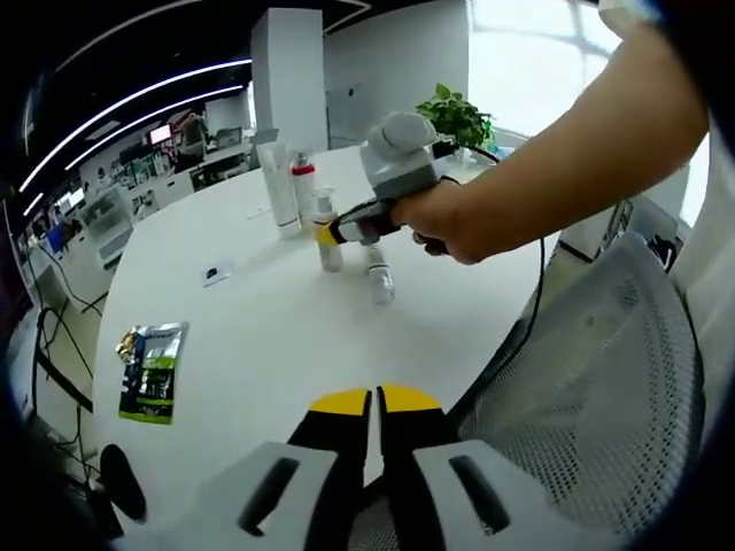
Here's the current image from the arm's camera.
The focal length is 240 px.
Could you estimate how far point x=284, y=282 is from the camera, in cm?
34.0 centimeters
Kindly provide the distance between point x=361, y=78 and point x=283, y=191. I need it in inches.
129.9 inches
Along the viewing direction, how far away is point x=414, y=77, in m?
2.060 meters
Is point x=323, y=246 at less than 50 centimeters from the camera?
yes
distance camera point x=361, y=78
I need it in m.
2.487 meters
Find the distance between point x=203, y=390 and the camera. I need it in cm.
20.0 centimeters
